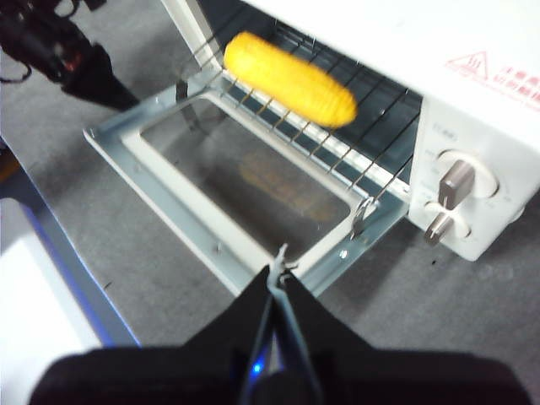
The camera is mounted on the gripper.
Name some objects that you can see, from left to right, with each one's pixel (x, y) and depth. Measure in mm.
- yellow corn cob: [298, 84], 322 mm
- white toaster oven: [444, 138], 214 mm

